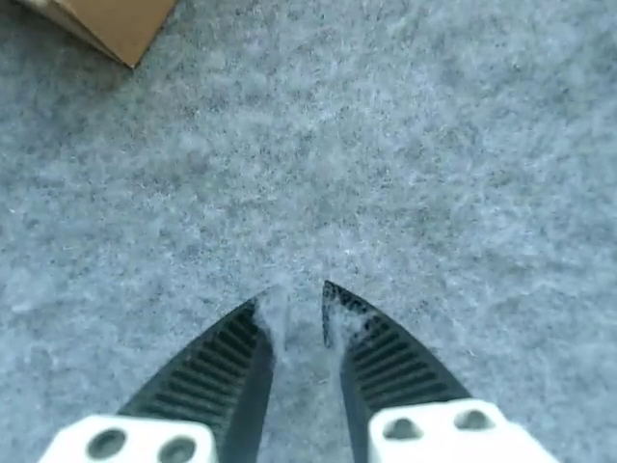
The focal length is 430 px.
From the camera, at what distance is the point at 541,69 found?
128 mm

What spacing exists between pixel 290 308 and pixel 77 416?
76mm

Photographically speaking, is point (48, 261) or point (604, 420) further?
point (48, 261)

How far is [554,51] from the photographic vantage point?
0.128m

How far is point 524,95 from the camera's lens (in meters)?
0.128

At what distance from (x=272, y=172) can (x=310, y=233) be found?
0.023m

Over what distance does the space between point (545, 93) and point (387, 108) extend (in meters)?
0.046

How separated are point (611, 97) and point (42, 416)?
0.198m

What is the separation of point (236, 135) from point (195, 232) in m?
0.033

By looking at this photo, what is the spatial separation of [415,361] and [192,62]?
0.371 ft

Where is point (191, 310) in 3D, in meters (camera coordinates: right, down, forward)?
(-0.036, 0.025, 0.135)

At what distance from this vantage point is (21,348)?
141mm

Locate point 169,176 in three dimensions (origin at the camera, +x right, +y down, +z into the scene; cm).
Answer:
(-4.4, -1.7, 13.9)

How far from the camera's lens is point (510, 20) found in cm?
13.0

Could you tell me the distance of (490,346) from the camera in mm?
124

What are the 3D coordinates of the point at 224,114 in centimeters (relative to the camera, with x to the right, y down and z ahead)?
(-2.7, -3.7, 13.9)

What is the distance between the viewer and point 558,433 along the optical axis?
0.121 meters

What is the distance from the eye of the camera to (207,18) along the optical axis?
0.466ft

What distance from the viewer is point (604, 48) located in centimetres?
12.7
